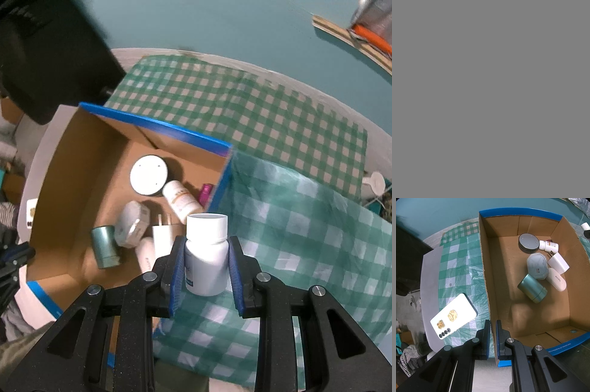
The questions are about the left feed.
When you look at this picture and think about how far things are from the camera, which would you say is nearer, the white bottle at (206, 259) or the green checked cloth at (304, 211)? white bottle
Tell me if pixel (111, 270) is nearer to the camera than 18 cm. nope
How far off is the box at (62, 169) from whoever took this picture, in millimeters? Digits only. 223
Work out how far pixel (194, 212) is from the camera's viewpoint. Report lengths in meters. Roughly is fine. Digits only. 0.22
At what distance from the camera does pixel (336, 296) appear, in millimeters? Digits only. 206
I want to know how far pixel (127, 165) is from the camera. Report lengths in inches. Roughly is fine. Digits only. 12
